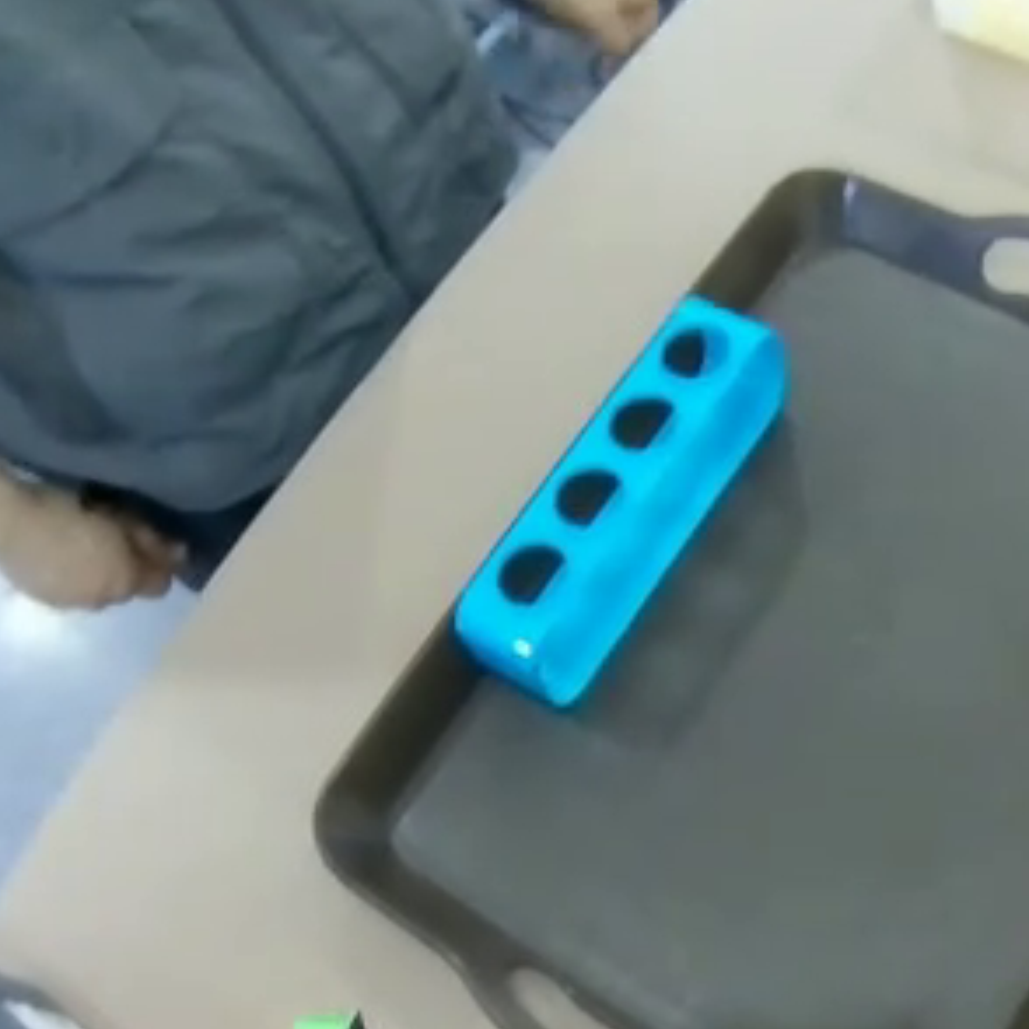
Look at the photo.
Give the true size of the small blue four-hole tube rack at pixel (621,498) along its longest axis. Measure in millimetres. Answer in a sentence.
Judging from the image, the small blue four-hole tube rack at pixel (621,498) is about 174 millimetres long.
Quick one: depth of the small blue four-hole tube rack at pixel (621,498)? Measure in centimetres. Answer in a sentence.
The small blue four-hole tube rack at pixel (621,498) lies at roughly 47.8 centimetres from the camera.
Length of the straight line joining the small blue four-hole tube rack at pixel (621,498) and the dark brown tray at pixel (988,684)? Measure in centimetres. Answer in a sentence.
Measured in 3D, the distance from the small blue four-hole tube rack at pixel (621,498) to the dark brown tray at pixel (988,684) is 16.1 centimetres.
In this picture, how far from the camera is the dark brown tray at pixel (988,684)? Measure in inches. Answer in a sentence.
The estimated depth of the dark brown tray at pixel (988,684) from the camera is 19.1 inches.
